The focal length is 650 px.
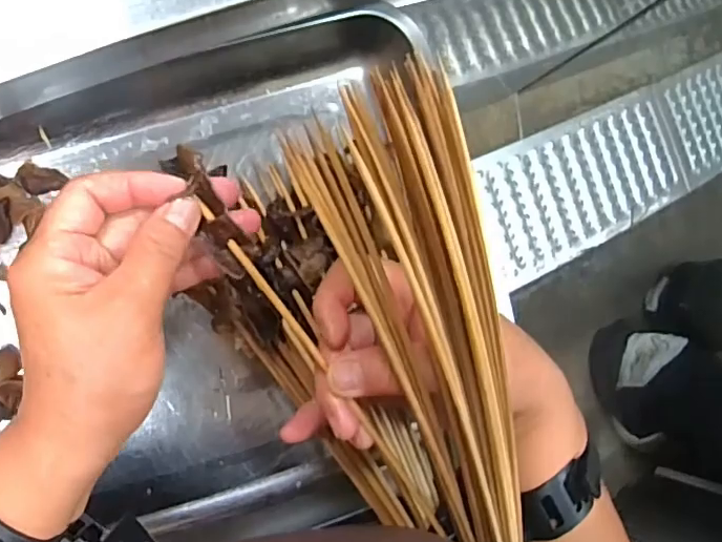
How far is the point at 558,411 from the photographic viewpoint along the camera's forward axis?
0.318m

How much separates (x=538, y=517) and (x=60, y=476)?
0.809ft

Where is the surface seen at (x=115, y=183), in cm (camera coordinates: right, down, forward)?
(-9.8, -3.5, 24.4)

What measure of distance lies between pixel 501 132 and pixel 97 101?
99.0 centimetres

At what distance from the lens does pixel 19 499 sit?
21.9 cm

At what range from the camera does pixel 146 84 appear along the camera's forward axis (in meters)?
0.361

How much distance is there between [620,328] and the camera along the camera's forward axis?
1.288 metres

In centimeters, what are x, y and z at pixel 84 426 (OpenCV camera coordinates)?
(-10.0, 6.1, 22.3)

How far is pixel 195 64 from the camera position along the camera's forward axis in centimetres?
36.8

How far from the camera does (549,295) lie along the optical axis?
1223 mm

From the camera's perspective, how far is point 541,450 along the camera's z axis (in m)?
0.318

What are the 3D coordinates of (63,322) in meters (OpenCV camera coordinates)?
(-0.106, 0.020, 0.216)

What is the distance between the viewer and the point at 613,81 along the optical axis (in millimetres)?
1305

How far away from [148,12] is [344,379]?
0.609ft

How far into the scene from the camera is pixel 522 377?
11.70 inches
